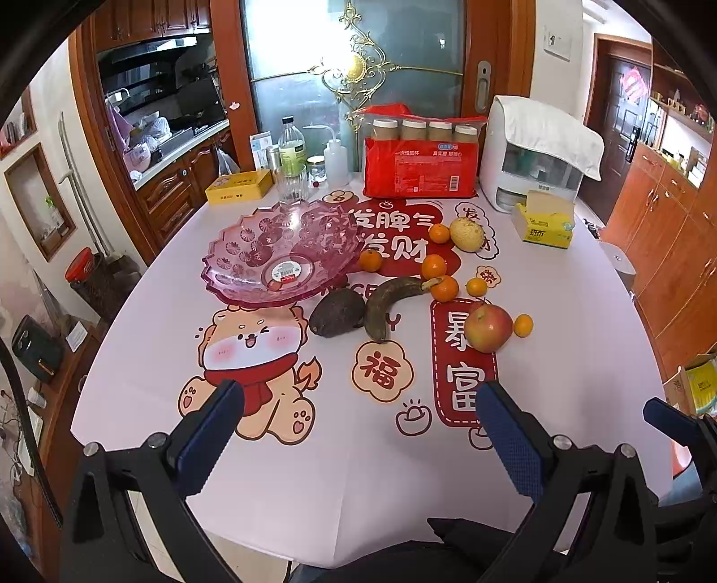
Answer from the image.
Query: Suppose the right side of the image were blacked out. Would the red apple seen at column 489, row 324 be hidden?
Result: Yes.
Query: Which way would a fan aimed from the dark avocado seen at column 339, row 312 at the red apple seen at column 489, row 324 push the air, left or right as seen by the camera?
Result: Right.
